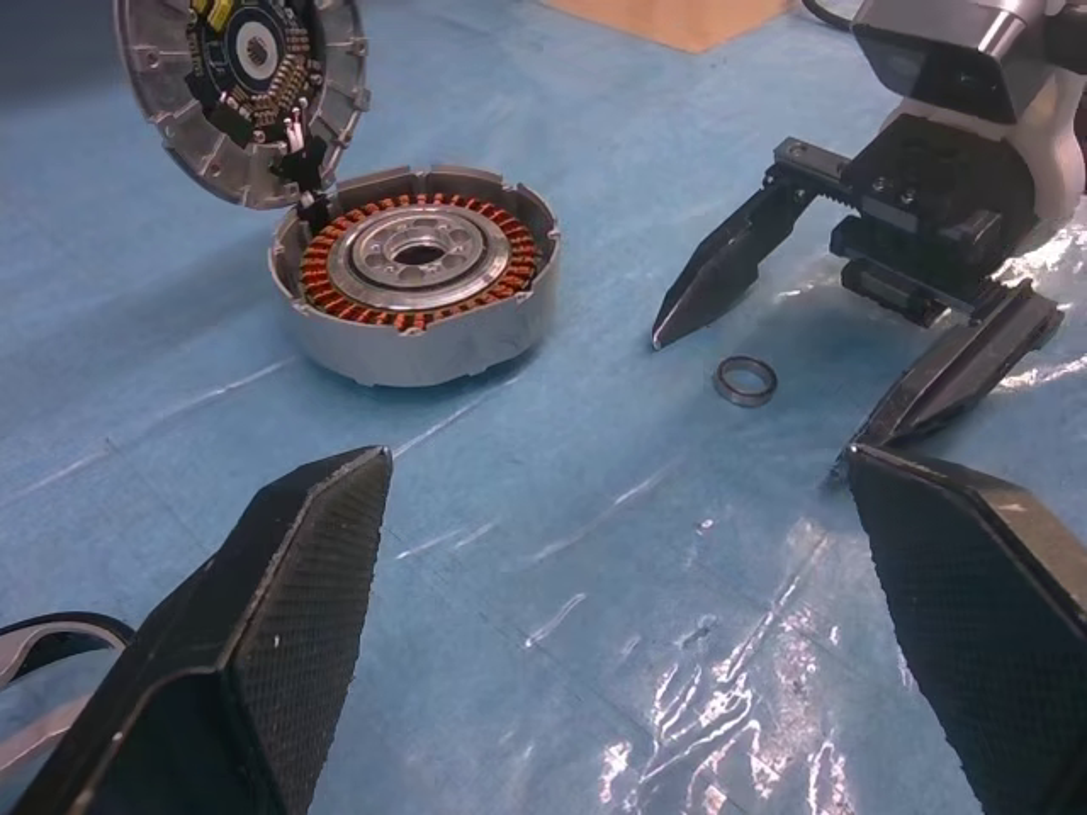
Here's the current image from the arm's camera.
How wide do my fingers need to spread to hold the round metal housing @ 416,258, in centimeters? 8.7 centimeters
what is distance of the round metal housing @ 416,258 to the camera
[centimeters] 22.3 centimeters
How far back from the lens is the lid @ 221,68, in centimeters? 19.5 centimeters
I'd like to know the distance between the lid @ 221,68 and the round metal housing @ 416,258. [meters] 0.078 meters
